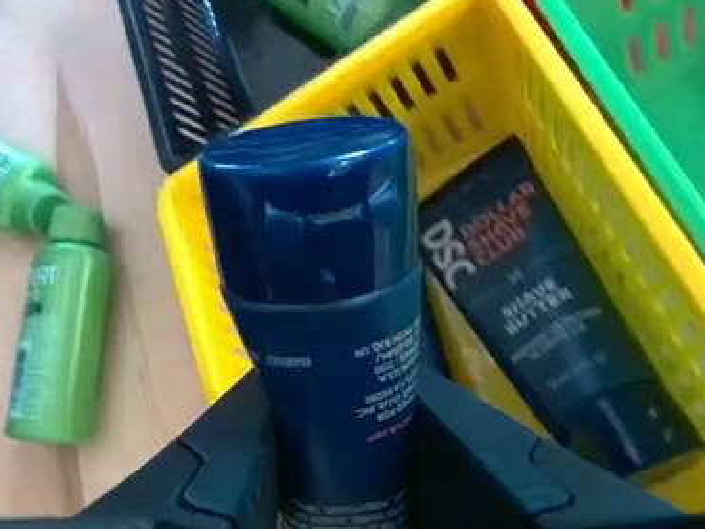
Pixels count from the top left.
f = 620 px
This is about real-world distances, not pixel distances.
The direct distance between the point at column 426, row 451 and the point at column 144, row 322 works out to 7.5 in.
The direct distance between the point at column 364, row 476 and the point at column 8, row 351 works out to 10.0 in.
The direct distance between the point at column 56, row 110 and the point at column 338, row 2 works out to 6.9 in.
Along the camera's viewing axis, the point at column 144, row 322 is 9.8 in out.
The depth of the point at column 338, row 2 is 8.6 in.
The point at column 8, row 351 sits 10.9 in from the camera.
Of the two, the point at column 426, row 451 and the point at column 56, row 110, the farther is the point at column 56, row 110.
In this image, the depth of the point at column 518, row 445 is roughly 2.9 in.
